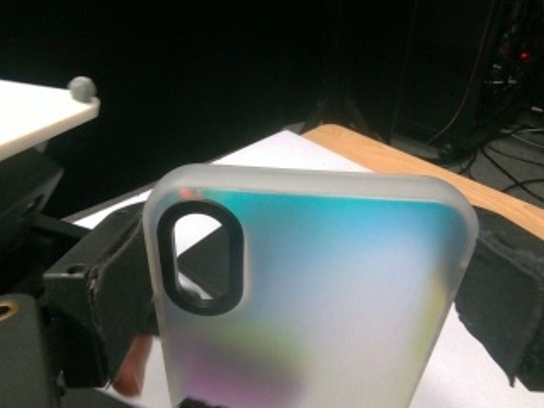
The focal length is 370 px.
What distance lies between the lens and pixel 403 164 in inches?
20.37

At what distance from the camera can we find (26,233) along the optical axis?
0.133 m

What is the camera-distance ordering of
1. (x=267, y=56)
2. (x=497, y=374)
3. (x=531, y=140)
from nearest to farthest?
(x=497, y=374)
(x=267, y=56)
(x=531, y=140)

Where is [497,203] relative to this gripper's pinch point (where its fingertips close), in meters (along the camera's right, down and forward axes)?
(0.259, -0.007, 0.327)

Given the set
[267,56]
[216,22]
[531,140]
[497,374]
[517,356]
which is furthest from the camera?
[531,140]

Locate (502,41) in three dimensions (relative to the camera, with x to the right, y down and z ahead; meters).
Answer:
(0.974, -0.688, 1.580)

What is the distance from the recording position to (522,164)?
5.109ft

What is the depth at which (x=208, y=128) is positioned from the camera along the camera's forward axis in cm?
120.7

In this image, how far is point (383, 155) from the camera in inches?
21.06

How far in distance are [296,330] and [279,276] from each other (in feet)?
0.052

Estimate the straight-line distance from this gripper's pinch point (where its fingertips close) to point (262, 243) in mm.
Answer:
39

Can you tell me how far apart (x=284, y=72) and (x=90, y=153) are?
76.6cm

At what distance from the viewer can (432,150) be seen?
1593 mm

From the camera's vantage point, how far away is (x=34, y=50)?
0.756 meters

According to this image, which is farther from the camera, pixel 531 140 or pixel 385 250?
pixel 531 140

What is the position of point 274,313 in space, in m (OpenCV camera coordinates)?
(0.001, 0.024, 0.083)

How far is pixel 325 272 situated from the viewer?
78mm

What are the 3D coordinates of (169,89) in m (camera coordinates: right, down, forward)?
(-0.290, -0.323, 1.031)

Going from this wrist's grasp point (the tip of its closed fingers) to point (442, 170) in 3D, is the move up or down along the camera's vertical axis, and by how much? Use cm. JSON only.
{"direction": "up", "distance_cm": 5.1}

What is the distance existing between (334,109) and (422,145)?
0.423 m

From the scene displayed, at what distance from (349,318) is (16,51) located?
91.2cm

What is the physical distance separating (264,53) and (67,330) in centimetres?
130.8

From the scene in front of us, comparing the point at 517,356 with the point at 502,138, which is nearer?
the point at 517,356

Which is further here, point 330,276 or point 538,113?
point 538,113

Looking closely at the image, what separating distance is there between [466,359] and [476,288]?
23.2cm

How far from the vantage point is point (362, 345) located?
0.285 feet

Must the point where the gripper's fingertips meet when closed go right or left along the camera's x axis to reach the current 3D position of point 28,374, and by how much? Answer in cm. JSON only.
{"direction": "left", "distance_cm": 3.8}
